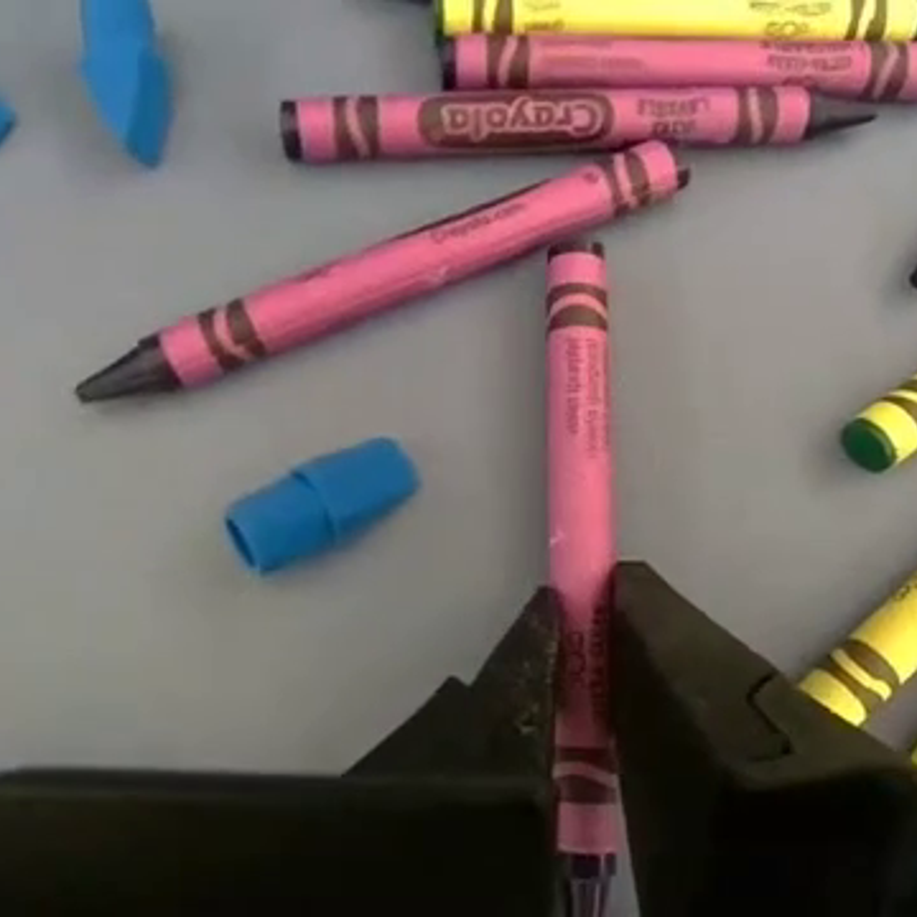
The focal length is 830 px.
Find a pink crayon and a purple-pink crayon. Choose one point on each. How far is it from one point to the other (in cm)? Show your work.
Pink crayon: at (342, 128), depth ≈ 11.7 cm
Purple-pink crayon: at (273, 319), depth ≈ 10.9 cm
Gap across the image ≈ 3.0 cm
Depth gap = 11.7 - 10.9 = 0.8 cm
Total distance = sqrt(gap across the image^2 + depth gap^2) = sqrt(3.0^2 + 0.8^2) = 3.1 cm
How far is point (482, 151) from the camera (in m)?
0.123
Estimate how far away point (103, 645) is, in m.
0.104
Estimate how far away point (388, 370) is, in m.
0.115
